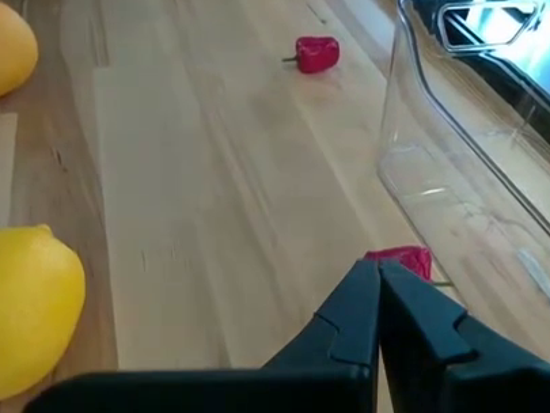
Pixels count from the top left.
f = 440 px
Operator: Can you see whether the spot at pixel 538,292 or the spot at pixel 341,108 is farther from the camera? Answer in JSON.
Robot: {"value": "spot at pixel 341,108"}
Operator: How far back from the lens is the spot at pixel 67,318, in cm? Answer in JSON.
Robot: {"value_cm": 18.5}
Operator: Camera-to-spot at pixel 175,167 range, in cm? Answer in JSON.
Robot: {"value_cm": 27.9}
